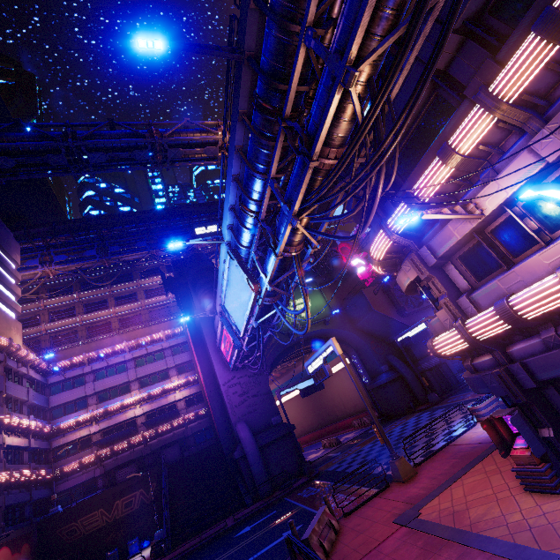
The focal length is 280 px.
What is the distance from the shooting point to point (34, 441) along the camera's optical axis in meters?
30.0

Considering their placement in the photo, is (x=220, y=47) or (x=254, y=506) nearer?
(x=220, y=47)

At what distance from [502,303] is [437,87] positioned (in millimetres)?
7370

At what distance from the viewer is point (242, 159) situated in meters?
12.3

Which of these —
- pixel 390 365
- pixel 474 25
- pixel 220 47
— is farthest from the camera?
pixel 390 365

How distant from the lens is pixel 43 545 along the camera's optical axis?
84.6 ft

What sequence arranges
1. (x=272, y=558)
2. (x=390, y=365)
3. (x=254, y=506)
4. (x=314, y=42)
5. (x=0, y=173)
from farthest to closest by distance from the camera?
(x=390, y=365) → (x=254, y=506) → (x=0, y=173) → (x=272, y=558) → (x=314, y=42)

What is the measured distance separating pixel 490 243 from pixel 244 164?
34.4 feet

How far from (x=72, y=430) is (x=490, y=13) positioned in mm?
48416

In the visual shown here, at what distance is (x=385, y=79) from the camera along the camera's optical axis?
6510 millimetres

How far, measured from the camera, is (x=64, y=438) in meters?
33.6

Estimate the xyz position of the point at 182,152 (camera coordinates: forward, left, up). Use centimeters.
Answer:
(2094, 725, 949)

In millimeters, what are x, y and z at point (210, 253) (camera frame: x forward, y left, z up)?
(60209, 14824, 5662)

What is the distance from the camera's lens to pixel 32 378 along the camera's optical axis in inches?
1306

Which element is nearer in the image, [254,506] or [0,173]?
[0,173]

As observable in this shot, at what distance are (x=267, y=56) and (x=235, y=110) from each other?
2780mm

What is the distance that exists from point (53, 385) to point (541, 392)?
1878 inches

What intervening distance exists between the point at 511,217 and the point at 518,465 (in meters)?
7.27

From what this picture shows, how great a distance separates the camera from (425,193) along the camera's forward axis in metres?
9.68

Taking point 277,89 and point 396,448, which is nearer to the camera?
point 277,89

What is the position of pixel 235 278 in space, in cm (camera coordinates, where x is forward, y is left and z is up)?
(1696, 269, 11)

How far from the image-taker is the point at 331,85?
7721 mm

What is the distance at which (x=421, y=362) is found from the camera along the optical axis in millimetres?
32202
